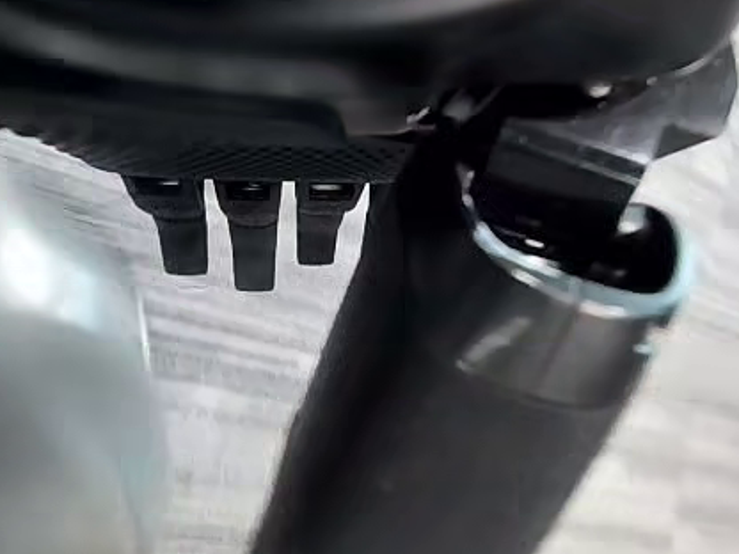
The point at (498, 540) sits 78 millimetres from the camera.
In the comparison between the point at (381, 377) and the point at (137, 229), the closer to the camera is the point at (381, 377).
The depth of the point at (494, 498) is 73 millimetres.
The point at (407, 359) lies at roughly 67 millimetres from the camera.
